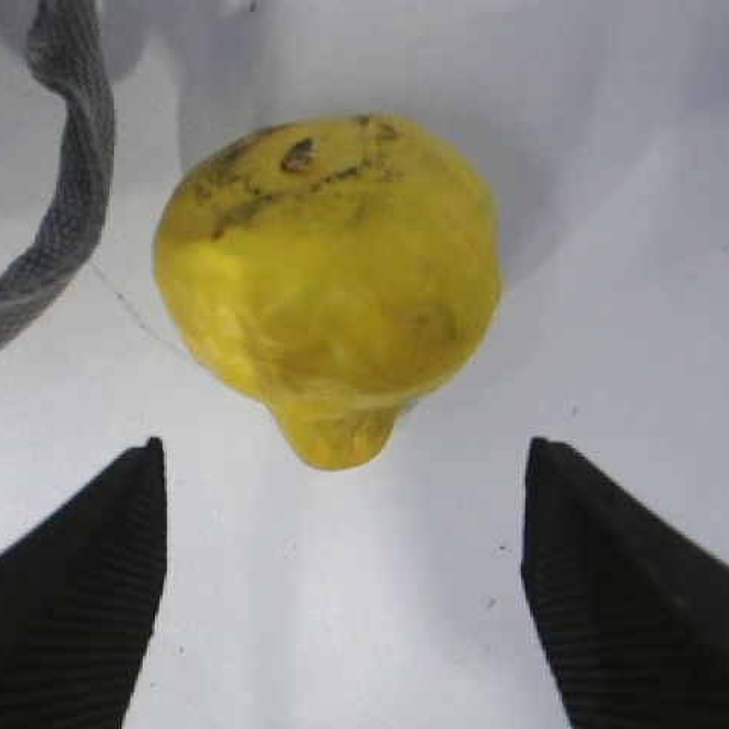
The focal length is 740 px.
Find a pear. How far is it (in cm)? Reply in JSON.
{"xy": [331, 280], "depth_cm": 13.2}
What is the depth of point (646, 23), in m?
0.18
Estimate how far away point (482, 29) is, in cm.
18.6
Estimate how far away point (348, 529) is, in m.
0.22
